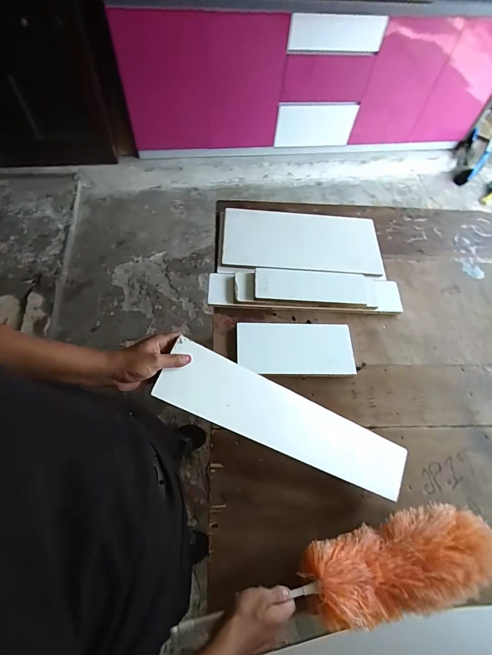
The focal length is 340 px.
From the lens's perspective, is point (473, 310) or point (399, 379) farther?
point (473, 310)

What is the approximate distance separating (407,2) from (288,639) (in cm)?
268.6

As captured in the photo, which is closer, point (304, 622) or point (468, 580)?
point (468, 580)

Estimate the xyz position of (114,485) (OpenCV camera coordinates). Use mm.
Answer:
(-129, 156, 332)

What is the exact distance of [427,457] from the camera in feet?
2.609

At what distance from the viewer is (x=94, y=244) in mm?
2054

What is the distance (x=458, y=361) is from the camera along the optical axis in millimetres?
916

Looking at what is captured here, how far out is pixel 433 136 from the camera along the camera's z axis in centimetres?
228.9

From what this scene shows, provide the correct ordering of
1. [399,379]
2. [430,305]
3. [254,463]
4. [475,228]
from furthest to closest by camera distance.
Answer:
[475,228], [430,305], [399,379], [254,463]

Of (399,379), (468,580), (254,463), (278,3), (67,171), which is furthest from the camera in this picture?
(67,171)

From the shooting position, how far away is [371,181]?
234.7cm

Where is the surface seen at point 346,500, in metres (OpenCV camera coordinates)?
(0.215, 0.371, 0.722)

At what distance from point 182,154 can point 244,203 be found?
4.467ft

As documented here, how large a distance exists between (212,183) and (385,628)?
2.428 metres

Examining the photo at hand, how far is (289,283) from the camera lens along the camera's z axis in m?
0.931

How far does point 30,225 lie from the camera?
6.762ft

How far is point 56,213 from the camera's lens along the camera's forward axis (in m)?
2.142

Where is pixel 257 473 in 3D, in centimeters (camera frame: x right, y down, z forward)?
(2.6, 32.7, 75.4)

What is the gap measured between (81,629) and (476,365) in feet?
3.301

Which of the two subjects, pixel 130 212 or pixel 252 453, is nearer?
pixel 252 453

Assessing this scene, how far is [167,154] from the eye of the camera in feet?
7.179

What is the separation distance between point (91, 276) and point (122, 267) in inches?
7.13

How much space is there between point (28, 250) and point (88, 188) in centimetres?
58.5
